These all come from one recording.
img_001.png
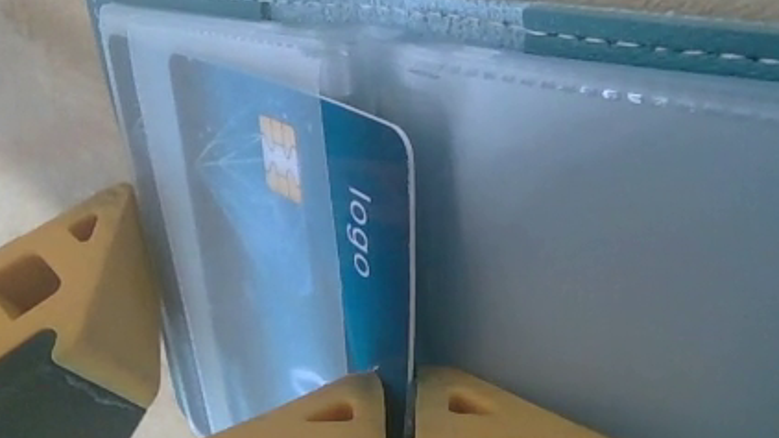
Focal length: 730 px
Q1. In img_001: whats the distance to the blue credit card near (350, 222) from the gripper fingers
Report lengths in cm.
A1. ~2.5cm

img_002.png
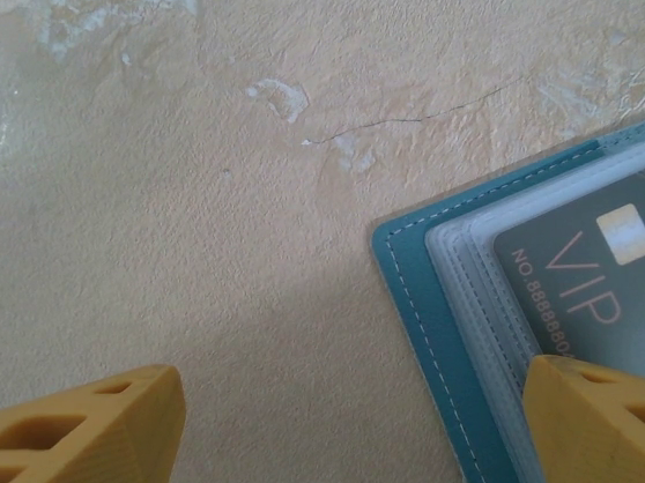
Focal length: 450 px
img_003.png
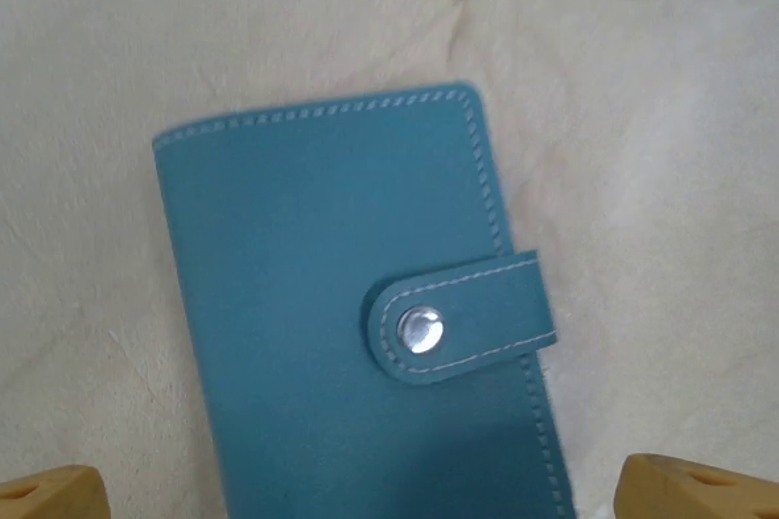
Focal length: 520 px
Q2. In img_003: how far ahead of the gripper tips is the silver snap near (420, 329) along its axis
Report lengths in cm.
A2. ~2.3cm

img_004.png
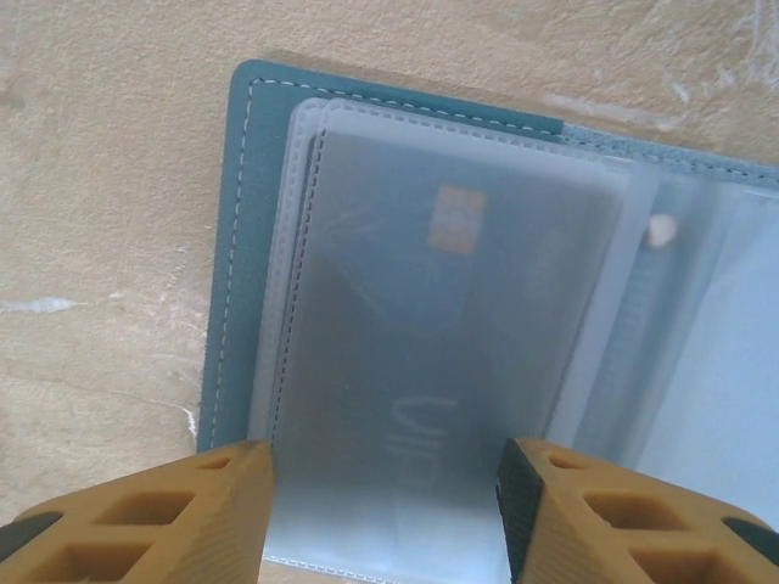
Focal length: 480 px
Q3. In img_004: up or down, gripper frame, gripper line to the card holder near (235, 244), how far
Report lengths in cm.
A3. up: 3.9cm

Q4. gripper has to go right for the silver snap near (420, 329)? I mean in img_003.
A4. yes

